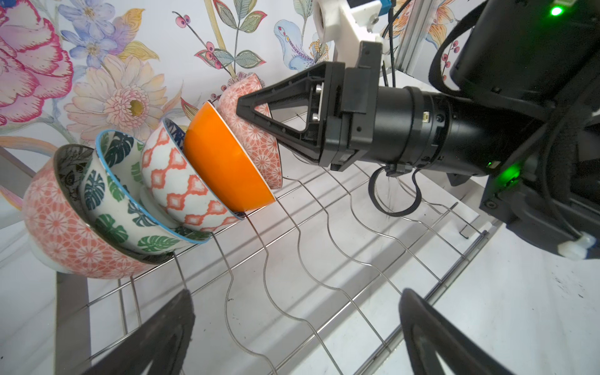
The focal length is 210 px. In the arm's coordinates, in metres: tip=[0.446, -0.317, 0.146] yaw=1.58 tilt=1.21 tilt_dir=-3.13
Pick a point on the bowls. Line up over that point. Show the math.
Bowls: at (181, 181)
Spot straight below the gripper: (295, 346)
Error right in the picture ~ -0.086 m
Error up in the picture ~ 0.082 m
Picture right, in the arm's axes = (cos(yaw), sin(yaw)) = (cos(1.58), sin(1.58)) = (-0.009, 1.000)
Picture up, in the arm's axes = (-sin(yaw), cos(yaw)) = (-1.000, -0.009)
Move = error right * picture right + error up * picture up = -0.086 * (-0.009, 1.000) + 0.082 * (-1.000, -0.009) = (-0.081, -0.087) m
Goal = tip + move = (0.446, -0.317) + (-0.081, -0.087) = (0.365, -0.404) m
Distance to move = sqrt((-0.081)**2 + (-0.087)**2) = 0.119 m
Lined up before moving (within 0.02 m)? 0.119 >= 0.02, so no
